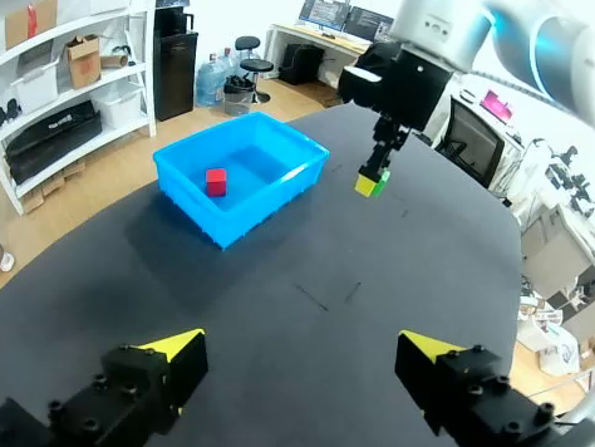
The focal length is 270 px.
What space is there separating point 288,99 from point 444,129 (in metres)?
1.517

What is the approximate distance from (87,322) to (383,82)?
428mm

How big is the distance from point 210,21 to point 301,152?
2.009 metres

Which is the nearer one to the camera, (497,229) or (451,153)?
(497,229)

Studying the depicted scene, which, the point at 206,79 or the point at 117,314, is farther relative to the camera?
the point at 206,79

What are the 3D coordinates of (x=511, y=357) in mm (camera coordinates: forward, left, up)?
(309, -383, -232)

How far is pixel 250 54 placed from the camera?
2065 millimetres

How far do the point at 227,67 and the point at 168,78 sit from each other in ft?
1.892

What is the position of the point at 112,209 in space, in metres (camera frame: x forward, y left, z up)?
(0.336, 0.286, 0.026)

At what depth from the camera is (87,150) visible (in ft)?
3.978

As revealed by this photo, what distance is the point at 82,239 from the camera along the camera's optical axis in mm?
289

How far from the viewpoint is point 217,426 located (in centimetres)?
19.7

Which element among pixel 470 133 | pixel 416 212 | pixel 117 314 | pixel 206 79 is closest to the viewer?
pixel 117 314

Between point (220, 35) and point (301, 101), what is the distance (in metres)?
1.034

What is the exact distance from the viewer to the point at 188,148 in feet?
1.219

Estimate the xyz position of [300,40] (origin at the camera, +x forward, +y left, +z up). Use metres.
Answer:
(2.487, -0.028, 2.084)

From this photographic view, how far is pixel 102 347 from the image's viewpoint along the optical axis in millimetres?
213

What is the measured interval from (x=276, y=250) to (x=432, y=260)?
270 millimetres

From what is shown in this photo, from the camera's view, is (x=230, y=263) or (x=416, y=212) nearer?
(x=230, y=263)

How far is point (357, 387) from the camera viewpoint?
0.254 meters

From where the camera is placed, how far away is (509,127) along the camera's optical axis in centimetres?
190.4

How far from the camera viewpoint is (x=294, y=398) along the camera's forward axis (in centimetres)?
23.4

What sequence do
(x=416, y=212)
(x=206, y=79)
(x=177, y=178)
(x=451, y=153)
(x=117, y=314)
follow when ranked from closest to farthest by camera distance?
(x=117, y=314) → (x=177, y=178) → (x=416, y=212) → (x=451, y=153) → (x=206, y=79)
